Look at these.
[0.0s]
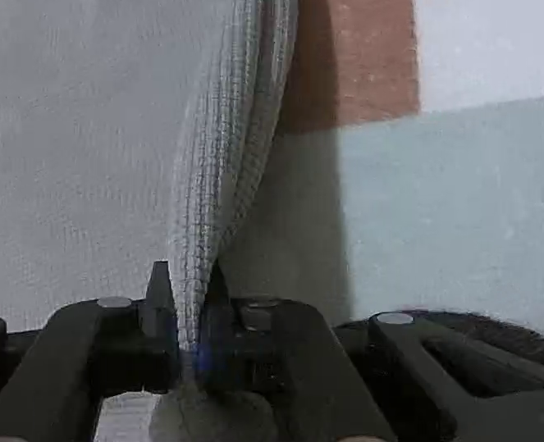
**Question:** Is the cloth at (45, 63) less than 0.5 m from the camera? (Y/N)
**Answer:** Y

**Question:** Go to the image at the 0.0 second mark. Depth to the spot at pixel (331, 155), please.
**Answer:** Around 0.17 m.

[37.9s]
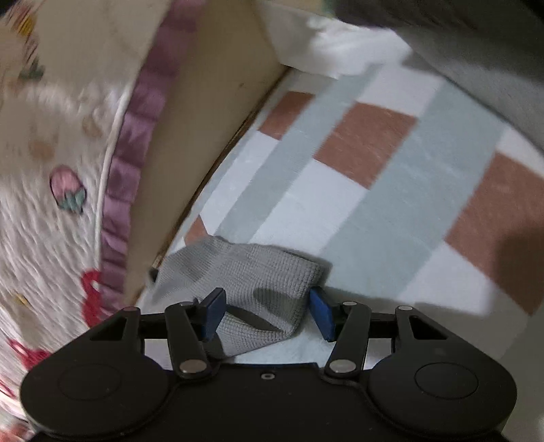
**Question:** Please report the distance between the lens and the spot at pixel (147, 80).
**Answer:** 0.23 m.

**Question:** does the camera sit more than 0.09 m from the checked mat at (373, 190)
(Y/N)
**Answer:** Y

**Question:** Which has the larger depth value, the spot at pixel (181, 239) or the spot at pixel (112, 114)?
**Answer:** The spot at pixel (181, 239) sits farther back.

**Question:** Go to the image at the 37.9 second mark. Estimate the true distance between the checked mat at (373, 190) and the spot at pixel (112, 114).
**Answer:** About 0.30 m.

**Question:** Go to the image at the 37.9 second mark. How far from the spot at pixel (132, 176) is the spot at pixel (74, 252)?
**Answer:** Around 0.17 m, point to point.

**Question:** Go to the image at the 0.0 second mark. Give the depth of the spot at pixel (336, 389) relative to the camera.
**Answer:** The depth is 0.08 m.

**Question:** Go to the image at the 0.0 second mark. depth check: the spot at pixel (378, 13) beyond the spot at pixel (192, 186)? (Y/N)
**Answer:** Y

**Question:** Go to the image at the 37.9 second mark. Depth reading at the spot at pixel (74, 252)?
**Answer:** About 0.32 m from the camera.

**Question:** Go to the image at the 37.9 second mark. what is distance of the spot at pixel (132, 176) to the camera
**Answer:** Around 0.29 m.

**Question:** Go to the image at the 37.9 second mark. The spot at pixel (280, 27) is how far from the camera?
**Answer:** Maybe 0.26 m.

